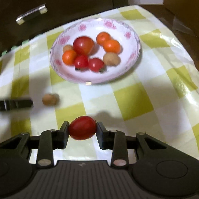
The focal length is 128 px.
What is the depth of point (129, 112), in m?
0.202
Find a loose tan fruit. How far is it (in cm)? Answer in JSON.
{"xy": [50, 99], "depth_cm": 23.2}
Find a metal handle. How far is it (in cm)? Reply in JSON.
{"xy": [31, 14], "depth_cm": 27.6}
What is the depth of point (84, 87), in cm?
24.3
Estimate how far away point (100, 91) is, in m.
0.232
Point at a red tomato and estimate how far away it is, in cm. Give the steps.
Pixel: (82, 127)
Edges: (80, 116), (85, 139)
Size in the image = sqrt((85 - 80)**2 + (139 - 116)**2) = 24 px
Real size ~ 2.7 cm
Depth = focal length * real size / size in the image = 128 * 2.7 / 24 = 14.4 cm
